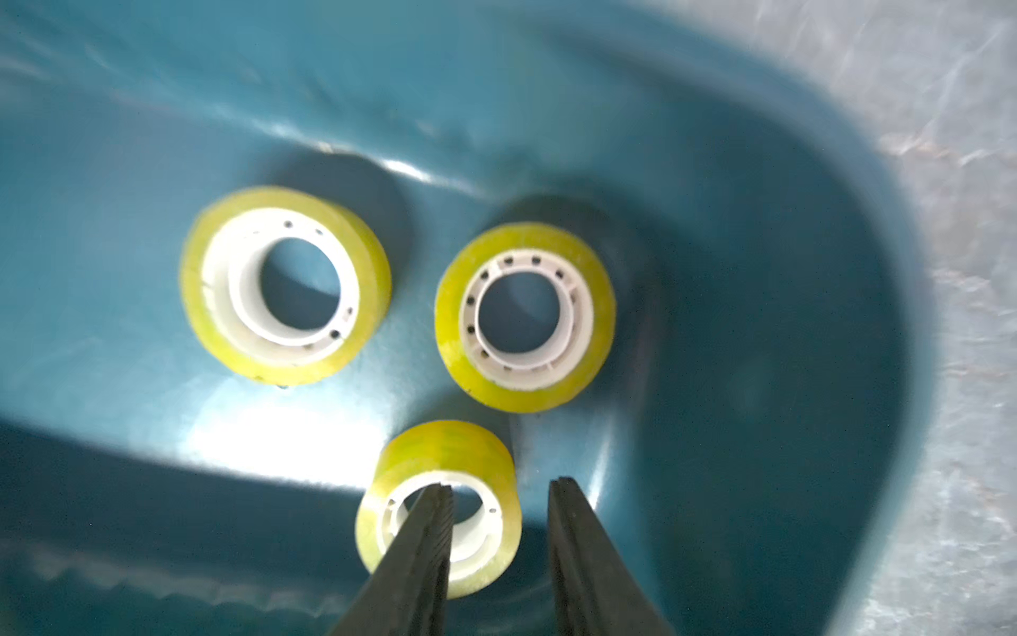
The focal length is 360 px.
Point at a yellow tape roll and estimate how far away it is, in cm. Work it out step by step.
Location: (270, 352)
Opposite edges: (252, 378), (312, 197)
Span in pixels = sqrt((312 - 252)^2 + (378 - 197)^2) = 191 px
Physical span: about 4.6 cm
Distance from the camera = focal length * physical span / span in pixels = 360 * 4.6 / 191 = 8.7 cm
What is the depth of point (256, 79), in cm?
9.1
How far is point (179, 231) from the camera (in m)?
0.10
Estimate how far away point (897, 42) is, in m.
0.11
